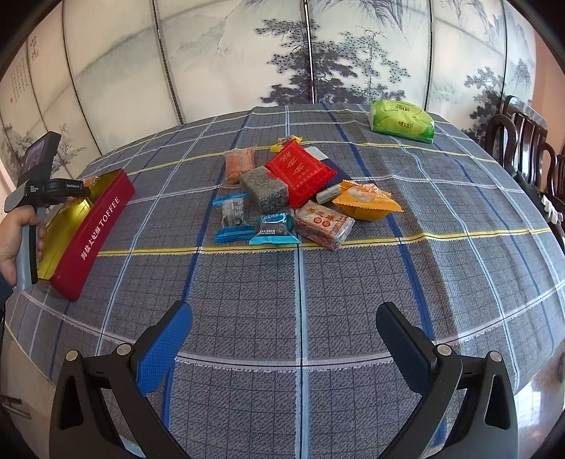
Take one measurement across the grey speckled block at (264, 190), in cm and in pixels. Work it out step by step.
True span ≈ 4.2 cm
Opposite edges: (249, 200), (282, 181)
Apparent span = sqrt((282 - 249)^2 + (200 - 181)^2) = 38 px
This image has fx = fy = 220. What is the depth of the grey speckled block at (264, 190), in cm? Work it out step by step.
Distance from the camera = focal length * true span / apparent span = 220 * 4.2 / 38 = 24.3 cm
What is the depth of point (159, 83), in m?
0.547
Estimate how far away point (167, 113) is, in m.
0.646
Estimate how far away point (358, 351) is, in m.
0.139
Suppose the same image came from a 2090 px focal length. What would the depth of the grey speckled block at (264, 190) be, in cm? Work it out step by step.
Distance from the camera = focal length * true span / apparent span = 2090 * 4.2 / 38 = 231.0 cm
